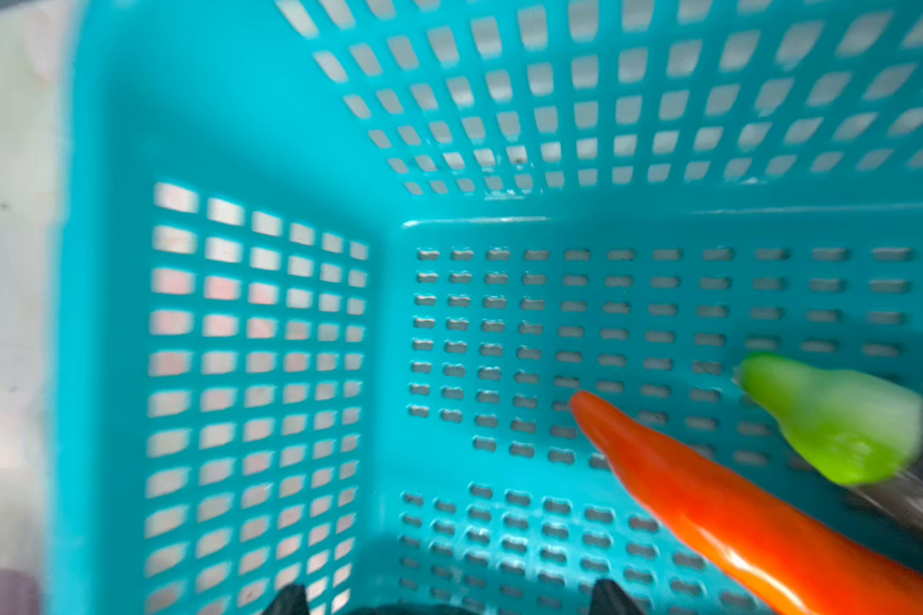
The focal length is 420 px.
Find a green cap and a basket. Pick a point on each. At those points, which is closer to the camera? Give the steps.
Green cap: pixel (852, 419), depth ~ 11.3 cm
Basket: pixel (435, 198), depth ~ 16.7 cm
Comparison: 11.3 < 16.7
Answer: green cap
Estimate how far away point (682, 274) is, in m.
0.148
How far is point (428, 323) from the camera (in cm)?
18.5
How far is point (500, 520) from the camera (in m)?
0.173
